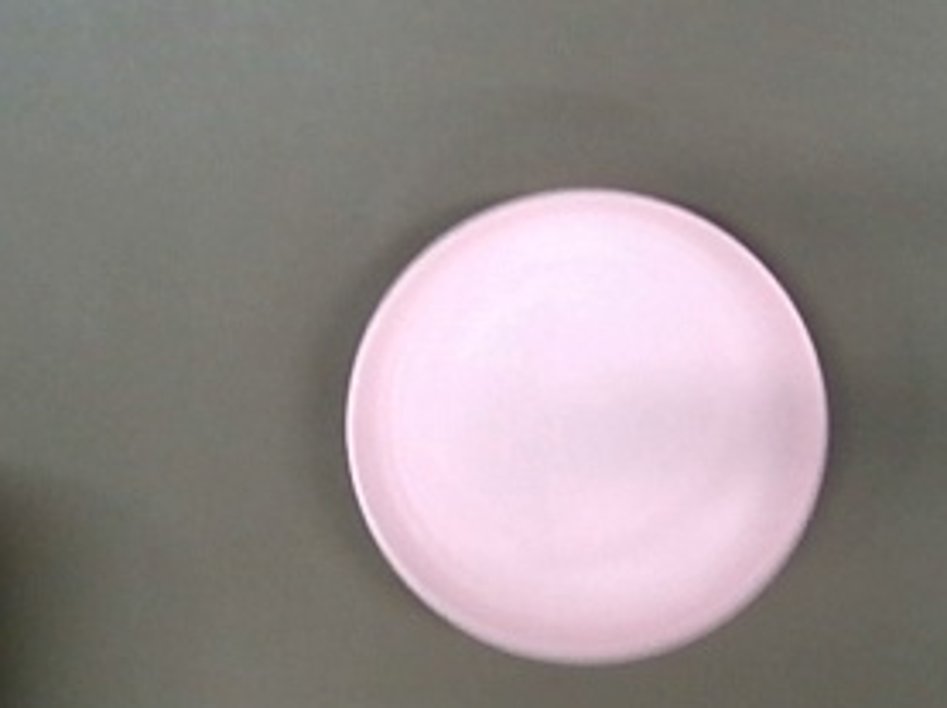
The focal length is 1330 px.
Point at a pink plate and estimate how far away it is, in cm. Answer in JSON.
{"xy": [589, 425], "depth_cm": 57.3}
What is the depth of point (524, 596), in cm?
57.9
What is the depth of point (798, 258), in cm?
56.8
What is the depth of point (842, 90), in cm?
55.5
